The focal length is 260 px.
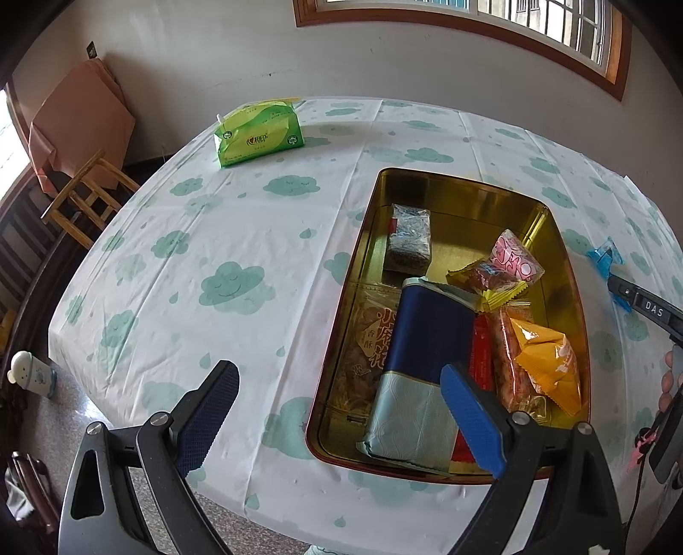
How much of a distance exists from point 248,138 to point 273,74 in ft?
3.575

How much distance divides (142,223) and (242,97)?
1267 mm

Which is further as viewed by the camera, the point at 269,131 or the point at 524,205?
the point at 269,131

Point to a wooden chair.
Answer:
[87,209]

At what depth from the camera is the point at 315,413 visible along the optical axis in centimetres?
12.6

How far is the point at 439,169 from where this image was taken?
303 millimetres

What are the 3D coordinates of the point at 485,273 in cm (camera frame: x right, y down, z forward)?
(11.1, -1.3, 17.9)

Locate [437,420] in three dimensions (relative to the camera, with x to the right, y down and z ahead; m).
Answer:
(0.054, 0.072, 0.126)

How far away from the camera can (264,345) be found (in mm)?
195

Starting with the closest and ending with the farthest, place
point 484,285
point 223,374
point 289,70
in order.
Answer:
point 223,374 < point 484,285 < point 289,70

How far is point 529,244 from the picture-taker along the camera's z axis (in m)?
0.224

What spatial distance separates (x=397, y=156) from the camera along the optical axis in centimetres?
32.3

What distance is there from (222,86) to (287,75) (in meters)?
0.427

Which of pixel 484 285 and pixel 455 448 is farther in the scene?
pixel 484 285

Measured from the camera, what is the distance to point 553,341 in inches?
4.71

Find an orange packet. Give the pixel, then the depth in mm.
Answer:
[547, 363], 119 mm

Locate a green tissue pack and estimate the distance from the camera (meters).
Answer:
(256,132), 0.321 meters

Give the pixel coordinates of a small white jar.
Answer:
(30, 374)

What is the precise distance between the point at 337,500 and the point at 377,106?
61.2 centimetres

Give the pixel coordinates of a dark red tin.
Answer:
(568, 273)

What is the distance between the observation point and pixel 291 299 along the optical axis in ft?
0.706

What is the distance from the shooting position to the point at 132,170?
168.6 centimetres

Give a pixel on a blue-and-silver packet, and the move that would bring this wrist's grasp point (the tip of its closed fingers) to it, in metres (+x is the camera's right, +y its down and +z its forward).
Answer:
(427, 363), offset (0.050, 0.007, 0.010)
